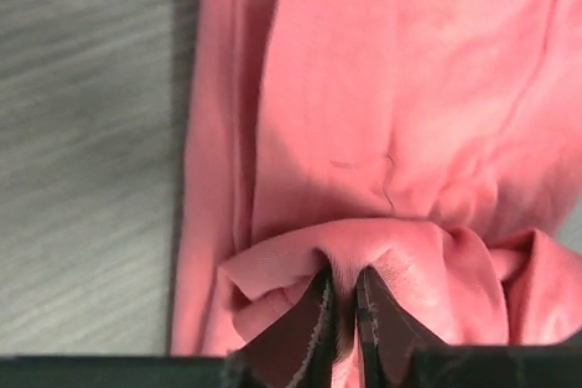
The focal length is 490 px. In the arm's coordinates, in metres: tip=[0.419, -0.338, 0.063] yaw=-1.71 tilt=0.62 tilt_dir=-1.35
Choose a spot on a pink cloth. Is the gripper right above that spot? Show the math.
Pink cloth: pixel (420, 76)
Where the gripper would land: (308, 225)
Error right in the image ≈ 0.046 m
Error up in the image ≈ 0.042 m
Image right, in the arm's axes = (cos(yaw), sin(yaw)) = (cos(-1.71), sin(-1.71)) = (-0.139, -0.990)
Image up, in the arm's axes = (-sin(yaw), cos(yaw)) = (0.990, -0.139)
Move = error right * image right + error up * image up = 0.046 * (-0.139, -0.990) + 0.042 * (0.990, -0.139) = (0.035, -0.051) m
New position = tip + move = (0.419, -0.338) + (0.035, -0.051) = (0.454, -0.389) m
Distance to move = sqrt(0.035^2 + (-0.051)^2) = 0.062 m
Lined up (within 0.02 m)? 0.062 >= 0.02, so no
